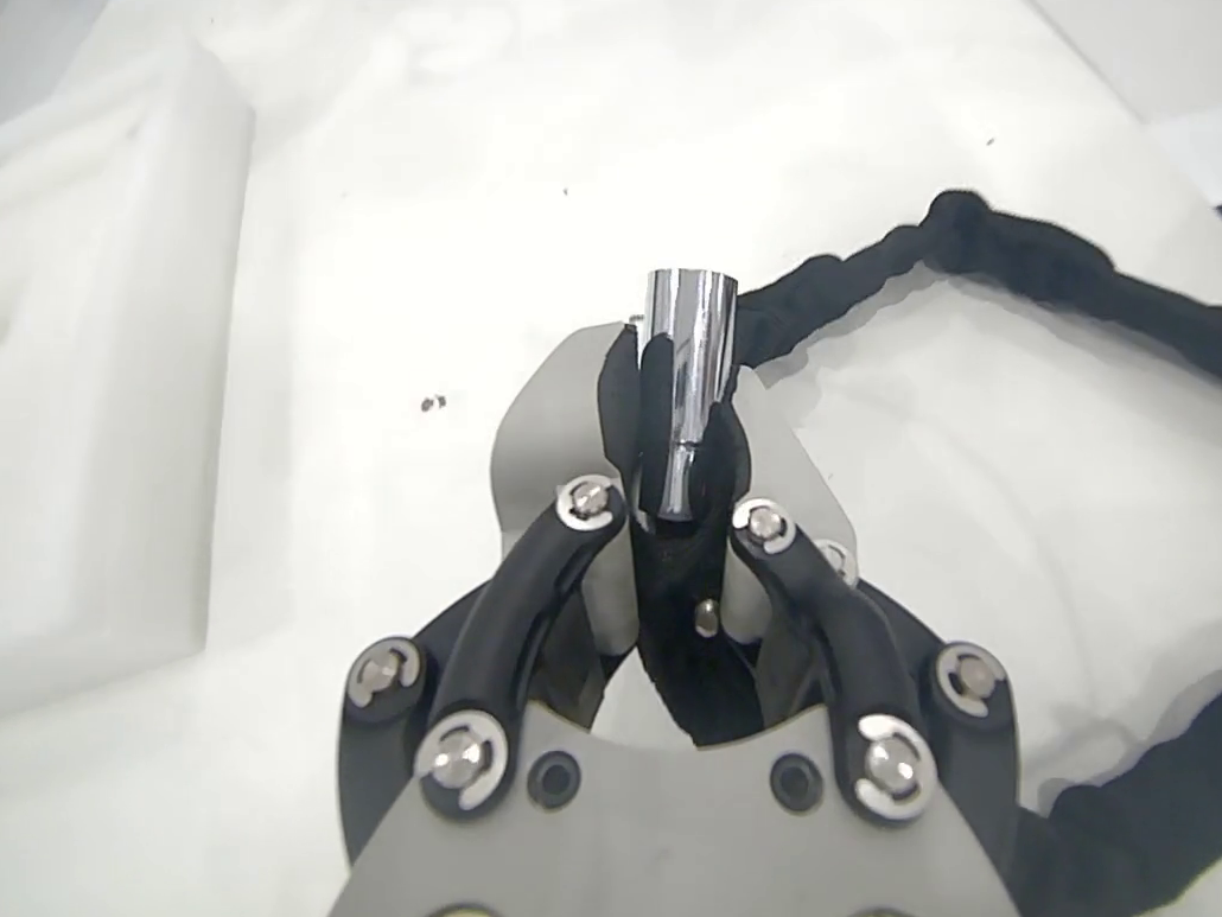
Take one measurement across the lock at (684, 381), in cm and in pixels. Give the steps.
True span ≈ 5.3 cm
Edge pixels: (673, 520), (693, 269)
Span in the image = √((693 − 673)² + (520 − 269)²) = 252 px
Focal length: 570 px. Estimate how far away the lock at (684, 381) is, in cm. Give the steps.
Distance = focal length × true span / span in the image = 570 × 5.3 / 252 = 12.0 cm
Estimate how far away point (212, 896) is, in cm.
13.6
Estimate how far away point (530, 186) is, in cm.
24.5
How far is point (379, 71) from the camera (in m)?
0.31
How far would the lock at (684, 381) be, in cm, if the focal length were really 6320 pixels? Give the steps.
Distance = focal length × true span / span in the image = 6320 × 5.3 / 252 = 132.9 cm
